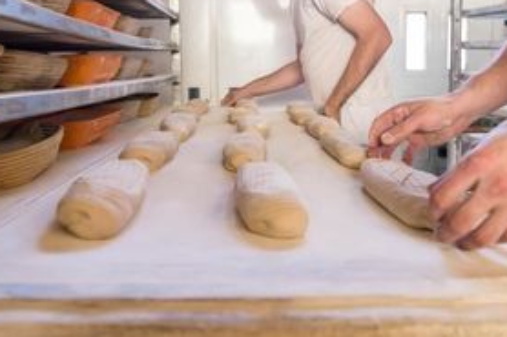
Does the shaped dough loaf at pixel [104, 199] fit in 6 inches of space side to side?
Yes.

